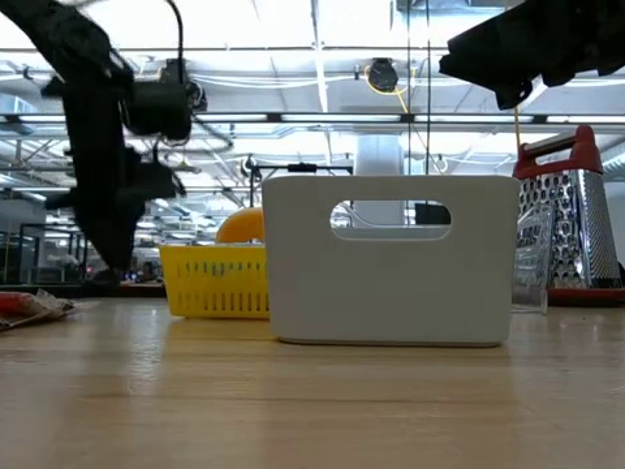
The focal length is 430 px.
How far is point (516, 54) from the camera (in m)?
0.304
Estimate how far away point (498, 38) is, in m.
0.304
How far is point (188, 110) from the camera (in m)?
0.514
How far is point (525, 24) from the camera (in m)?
0.304
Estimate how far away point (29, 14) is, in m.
0.446
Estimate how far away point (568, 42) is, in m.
0.282
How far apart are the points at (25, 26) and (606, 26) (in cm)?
54.6
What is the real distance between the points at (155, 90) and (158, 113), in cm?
3.2
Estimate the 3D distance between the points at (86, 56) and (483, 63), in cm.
40.6
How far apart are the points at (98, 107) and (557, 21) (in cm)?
44.8
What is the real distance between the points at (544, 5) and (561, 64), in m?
0.059
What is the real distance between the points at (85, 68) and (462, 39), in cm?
39.9
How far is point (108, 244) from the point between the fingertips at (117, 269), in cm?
4.3
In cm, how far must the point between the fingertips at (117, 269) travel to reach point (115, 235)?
4.8
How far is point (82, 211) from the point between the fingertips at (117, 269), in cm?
7.7
